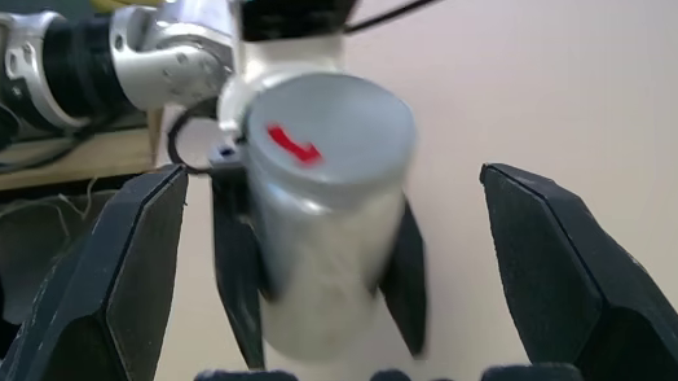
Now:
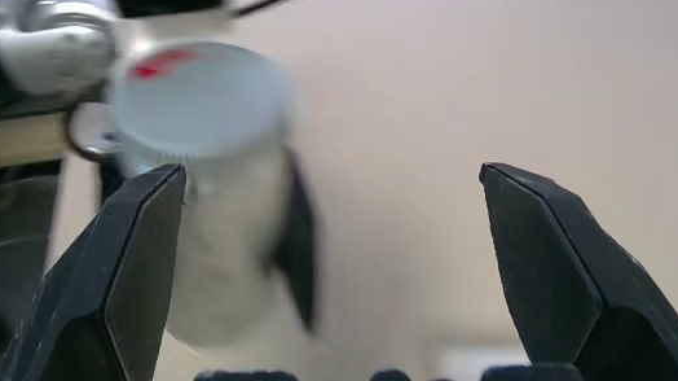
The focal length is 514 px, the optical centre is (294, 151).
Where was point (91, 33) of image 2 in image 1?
[200, 53]
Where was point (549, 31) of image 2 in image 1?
[648, 52]
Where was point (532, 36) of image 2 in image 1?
[629, 57]
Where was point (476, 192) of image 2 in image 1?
hidden
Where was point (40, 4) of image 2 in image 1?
[155, 26]
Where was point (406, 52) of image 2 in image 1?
[493, 73]
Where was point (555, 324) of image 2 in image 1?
on the gripper
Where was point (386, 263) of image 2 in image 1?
[479, 291]
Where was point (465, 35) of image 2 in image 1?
[555, 56]
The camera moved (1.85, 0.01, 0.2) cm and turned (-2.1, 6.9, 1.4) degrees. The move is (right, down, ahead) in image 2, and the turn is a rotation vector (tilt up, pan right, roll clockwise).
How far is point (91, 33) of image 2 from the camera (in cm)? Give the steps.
In image 1: (200, 53)
Lens distortion: small
With the camera's turn undone = (200, 53) rotated by (2.1, -6.9, -1.4) degrees = (131, 33)
Parallax in x = 131 - 91 = 40 px
Pixels from centre = 131 - 294 = -163 px
Depth = (focal length * move right - pixels from centre * move ahead) / parallax = (514 * 1.85 - (-163) * 0.2) / 40 = (950.9 - (-32.6)) / 40 = 983.5 / 40 = 24.6 cm
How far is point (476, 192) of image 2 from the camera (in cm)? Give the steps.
In image 1: hidden, so can't triangulate
Depth ~ 37.4 cm
